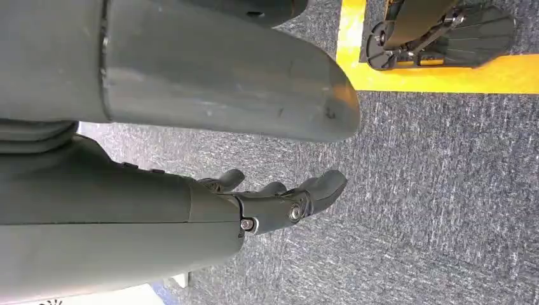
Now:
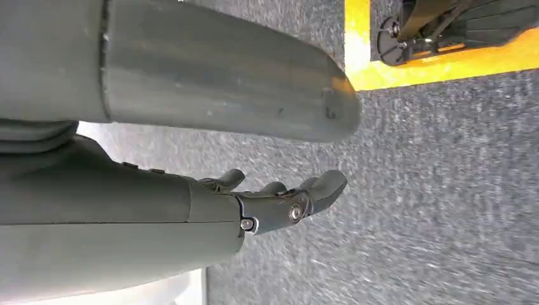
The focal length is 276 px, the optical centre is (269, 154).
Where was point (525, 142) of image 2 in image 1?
[480, 159]
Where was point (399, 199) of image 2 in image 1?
[368, 195]
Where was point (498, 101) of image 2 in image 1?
[465, 118]
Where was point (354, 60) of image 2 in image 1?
[344, 58]
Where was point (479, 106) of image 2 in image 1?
[448, 121]
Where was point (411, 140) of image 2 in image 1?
[386, 143]
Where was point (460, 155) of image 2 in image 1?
[425, 163]
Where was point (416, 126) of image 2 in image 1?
[392, 130]
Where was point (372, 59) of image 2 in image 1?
[361, 60]
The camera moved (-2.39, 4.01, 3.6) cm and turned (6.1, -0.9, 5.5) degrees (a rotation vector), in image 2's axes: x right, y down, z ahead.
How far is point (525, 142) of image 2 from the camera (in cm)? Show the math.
In image 1: (480, 159)
Lens distortion: small
Without the rotation = (480, 159) rotated by (-6.1, 0.9, -5.5) degrees = (489, 168)
Disparity in x = 489 - 525 = -36 px
Pixels from centre = 489 - 269 = 220 px
Depth = (focal length × move right - pixels from centre × move ahead) / disparity = (276 × (-2.39) - 220 × 3.6) / (-36) = (-659.64 - 792) / (-36) = -1451.64 / (-36) = 40.3 cm
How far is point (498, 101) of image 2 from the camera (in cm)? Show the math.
In image 1: (465, 118)
Lens distortion: small
Without the rotation = (465, 118) rotated by (-6.1, 0.9, -5.5) degrees = (466, 129)
Disparity in x = 466 - 498 = -32 px
Pixels from centre = 466 - 269 = 197 px
Depth = (focal length × move right - pixels from centre × move ahead) / disparity = (276 × (-2.39) - 197 × 3.6) / (-32) = (-659.64 - 709.2) / (-32) = -1368.84 / (-32) = 42.8 cm
